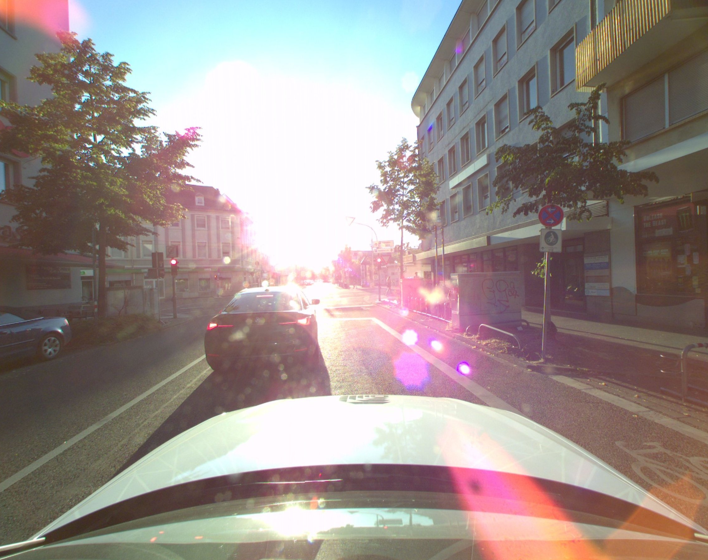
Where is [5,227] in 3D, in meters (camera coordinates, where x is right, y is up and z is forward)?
(-12.07, 1.81, 10.79)

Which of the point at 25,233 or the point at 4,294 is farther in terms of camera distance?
the point at 4,294

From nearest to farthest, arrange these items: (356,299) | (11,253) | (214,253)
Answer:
(11,253) → (356,299) → (214,253)

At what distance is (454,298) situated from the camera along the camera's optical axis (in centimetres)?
902

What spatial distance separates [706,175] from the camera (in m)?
6.86

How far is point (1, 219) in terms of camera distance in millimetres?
10811

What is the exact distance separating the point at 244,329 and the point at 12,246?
403 inches

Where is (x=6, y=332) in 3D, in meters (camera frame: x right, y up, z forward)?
(-7.02, -1.04, 6.28)

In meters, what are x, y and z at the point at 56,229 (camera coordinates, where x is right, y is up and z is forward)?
(-9.42, 1.56, 9.83)

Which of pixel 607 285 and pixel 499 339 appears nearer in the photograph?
pixel 499 339

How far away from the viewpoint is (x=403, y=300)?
50.4ft

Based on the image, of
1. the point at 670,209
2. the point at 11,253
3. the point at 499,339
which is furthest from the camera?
the point at 11,253

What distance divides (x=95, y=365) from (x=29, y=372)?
3.65ft

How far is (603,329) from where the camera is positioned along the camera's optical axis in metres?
7.76

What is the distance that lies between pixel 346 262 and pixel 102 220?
165ft

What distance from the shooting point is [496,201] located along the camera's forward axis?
6881 millimetres

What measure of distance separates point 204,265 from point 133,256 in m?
7.44

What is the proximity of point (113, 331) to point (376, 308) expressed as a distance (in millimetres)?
11200

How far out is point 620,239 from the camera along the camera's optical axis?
352 inches

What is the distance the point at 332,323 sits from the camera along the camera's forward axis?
11.2m

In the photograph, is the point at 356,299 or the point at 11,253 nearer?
the point at 11,253

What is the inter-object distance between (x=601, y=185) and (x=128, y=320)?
13.1 m

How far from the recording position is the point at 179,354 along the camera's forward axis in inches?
276
